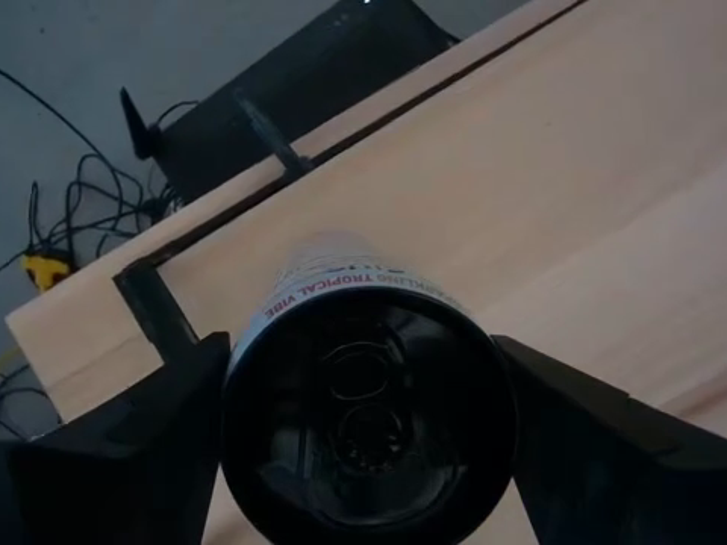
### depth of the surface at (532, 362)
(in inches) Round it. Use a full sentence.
The camera is separated from the surface at (532, 362) by 4 inches.

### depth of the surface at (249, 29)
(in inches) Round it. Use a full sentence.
The camera is separated from the surface at (249, 29) by 47 inches.

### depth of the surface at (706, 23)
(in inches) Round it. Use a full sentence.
The camera is separated from the surface at (706, 23) by 10 inches.

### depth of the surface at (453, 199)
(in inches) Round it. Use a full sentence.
The camera is separated from the surface at (453, 199) by 10 inches.

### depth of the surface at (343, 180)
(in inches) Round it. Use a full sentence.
The camera is separated from the surface at (343, 180) by 10 inches.

